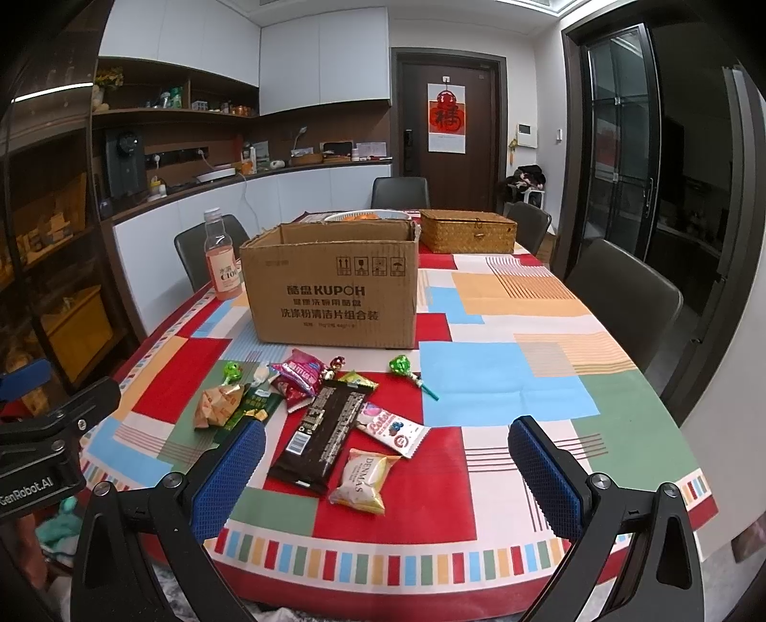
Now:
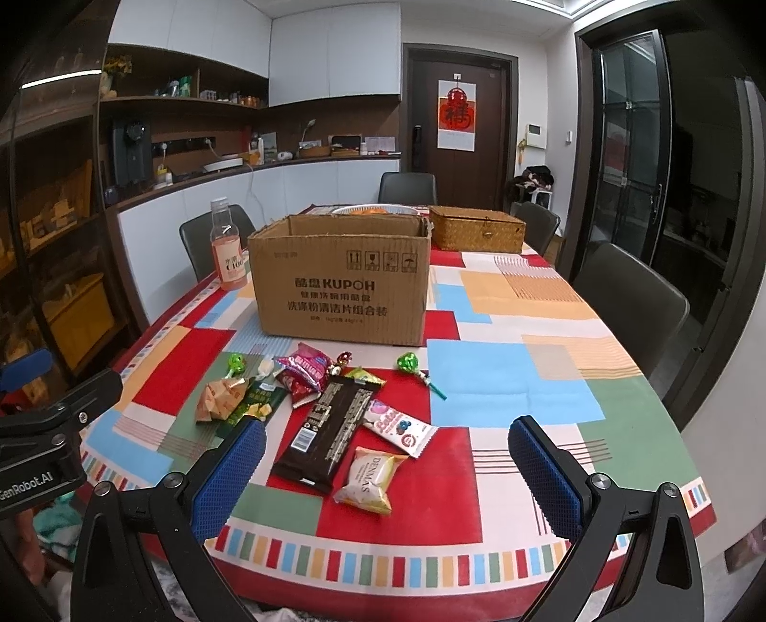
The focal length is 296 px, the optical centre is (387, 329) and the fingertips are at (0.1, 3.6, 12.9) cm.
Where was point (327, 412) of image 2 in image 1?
[321, 416]
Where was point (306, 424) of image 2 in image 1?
[301, 427]
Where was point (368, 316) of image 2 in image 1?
[360, 321]
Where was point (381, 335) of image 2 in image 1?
[373, 339]
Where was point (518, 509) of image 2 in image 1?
[512, 506]
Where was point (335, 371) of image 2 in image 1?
[329, 375]
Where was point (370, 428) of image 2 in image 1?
[363, 430]
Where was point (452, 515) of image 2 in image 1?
[446, 513]
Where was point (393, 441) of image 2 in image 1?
[386, 442]
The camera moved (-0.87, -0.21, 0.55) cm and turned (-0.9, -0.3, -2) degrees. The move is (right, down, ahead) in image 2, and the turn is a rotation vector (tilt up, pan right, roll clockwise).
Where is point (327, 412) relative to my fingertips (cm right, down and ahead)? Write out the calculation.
Same point in image 1: (321, 416)
Lens distortion: small
With the camera's turn undone = (321, 416) rotated by (0.9, 0.3, 2) degrees = (320, 409)
Shift in x = 320 - 327 = -7 px, too small to triangulate
Depth ≈ 27.5 cm
Right of the camera ≈ -5.8 cm
Down from the camera ≈ 8.0 cm
From the fingertips = (right, down, depth) - fingertips = (-5.8, 8.0, 27.5) - (0.1, 3.6, 12.9) = (-5.9, 4.4, 14.6) cm
Between the fingers? no
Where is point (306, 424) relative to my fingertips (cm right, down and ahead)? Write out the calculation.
Same point in image 1: (301, 427)
Lens distortion: small
With the camera's turn undone = (301, 427) rotated by (0.9, 0.3, 2) degrees = (300, 419)
Shift in x = 300 - 306 = -6 px, too small to triangulate
Depth ≈ 26.5 cm
Right of the camera ≈ -7.7 cm
Down from the camera ≈ 9.0 cm
From the fingertips = (right, down, depth) - fingertips = (-7.7, 9.0, 26.5) - (0.1, 3.6, 12.9) = (-7.8, 5.4, 13.6) cm
Between the fingers? no
